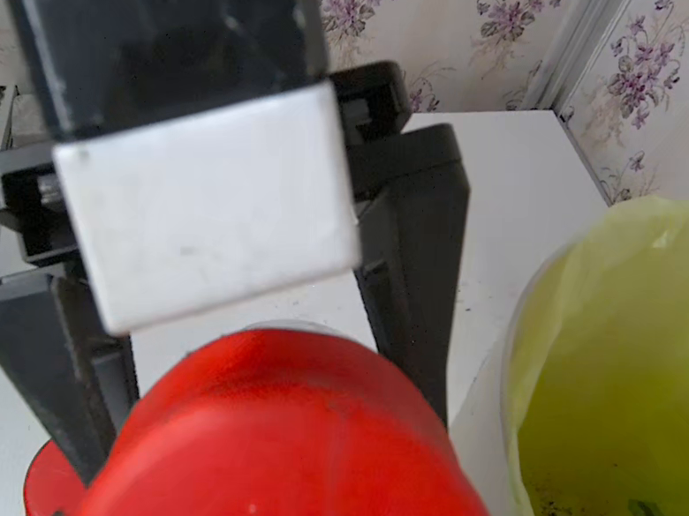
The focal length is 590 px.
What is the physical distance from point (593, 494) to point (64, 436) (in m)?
0.426

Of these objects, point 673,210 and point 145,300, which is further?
point 673,210

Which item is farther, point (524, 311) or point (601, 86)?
point (601, 86)

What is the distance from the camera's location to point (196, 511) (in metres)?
0.075

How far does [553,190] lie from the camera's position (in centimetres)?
77.1

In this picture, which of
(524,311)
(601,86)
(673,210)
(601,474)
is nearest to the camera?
(524,311)

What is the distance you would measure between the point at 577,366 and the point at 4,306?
31.0 cm

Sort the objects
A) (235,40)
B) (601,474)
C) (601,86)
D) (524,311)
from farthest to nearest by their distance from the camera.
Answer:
(601,86)
(601,474)
(524,311)
(235,40)

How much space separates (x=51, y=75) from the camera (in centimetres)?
5.8

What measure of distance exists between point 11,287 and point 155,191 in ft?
0.361

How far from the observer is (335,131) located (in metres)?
0.064

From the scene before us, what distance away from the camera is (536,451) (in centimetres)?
44.8

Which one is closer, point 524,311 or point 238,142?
point 238,142

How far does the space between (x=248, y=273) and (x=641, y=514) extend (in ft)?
1.507

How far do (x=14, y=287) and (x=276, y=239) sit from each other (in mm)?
114

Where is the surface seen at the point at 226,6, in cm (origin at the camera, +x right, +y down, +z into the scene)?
(-1.2, -2.4, 5.9)

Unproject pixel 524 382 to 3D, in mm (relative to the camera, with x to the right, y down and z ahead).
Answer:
(67, 44, 238)

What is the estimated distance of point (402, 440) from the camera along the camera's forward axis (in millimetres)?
80

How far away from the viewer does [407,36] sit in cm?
77.6

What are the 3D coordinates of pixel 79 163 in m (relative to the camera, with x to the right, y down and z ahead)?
(-0.028, -0.009, 0.060)

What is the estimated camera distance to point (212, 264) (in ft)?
0.216

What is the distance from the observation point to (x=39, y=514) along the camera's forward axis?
12.86 inches
